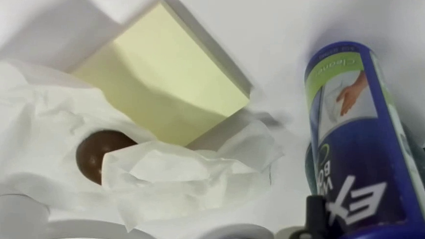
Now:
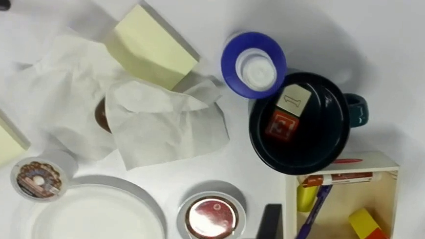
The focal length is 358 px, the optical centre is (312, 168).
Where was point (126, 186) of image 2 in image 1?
[124, 235]
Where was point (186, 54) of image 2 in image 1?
[232, 87]
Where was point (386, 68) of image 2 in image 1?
out of view
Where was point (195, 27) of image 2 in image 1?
[253, 46]
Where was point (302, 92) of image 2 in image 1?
hidden
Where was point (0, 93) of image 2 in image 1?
out of view
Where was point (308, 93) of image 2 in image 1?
hidden
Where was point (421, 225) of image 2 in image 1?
out of view
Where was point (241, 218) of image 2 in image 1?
out of view
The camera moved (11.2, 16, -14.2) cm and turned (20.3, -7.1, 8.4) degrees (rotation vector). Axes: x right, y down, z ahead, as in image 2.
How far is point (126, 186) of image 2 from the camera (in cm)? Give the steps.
In image 1: (124, 235)
Lens distortion: small
With the camera's turn undone = (124, 235) rotated by (-20.3, 7.1, -8.4) degrees = (176, 401)
Parallax in y = 401 - 186 = 215 px
Pixels from centre = 401 - 168 = 233 px
Depth = (focal length * move down - pixels from centre * move ahead) / parallax = (358 * 16 - 233 * (-14.2)) / 215 = (5728 - (-3308.6)) / 215 = 9036.6 / 215 = 42.0 cm
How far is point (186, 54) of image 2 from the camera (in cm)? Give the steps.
In image 1: (232, 87)
Lens distortion: small
With the camera's turn undone = (232, 87) rotated by (-20.3, 7.1, -8.4) degrees = (277, 224)
Parallax in y = 224 - 54 = 170 px
Pixels from centre = 224 - 168 = 56 px
Depth = (focal length * move down - pixels from centre * move ahead) / parallax = (358 * 16 - 56 * (-14.2)) / 170 = (5728 - (-795.2)) / 170 = 6523.2 / 170 = 38.4 cm
